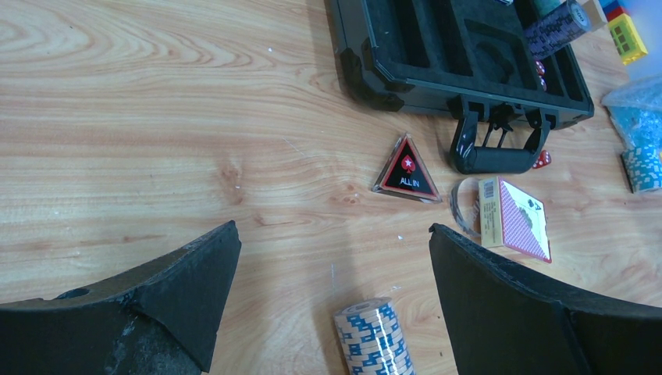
Q: Is the dark red triangle on the left or right of the gripper as seen in the photo?
A: right
Q: Suppose you drive the end effector forward by 0.25 m. Would you still come up short of the dark red triangle?
A: no
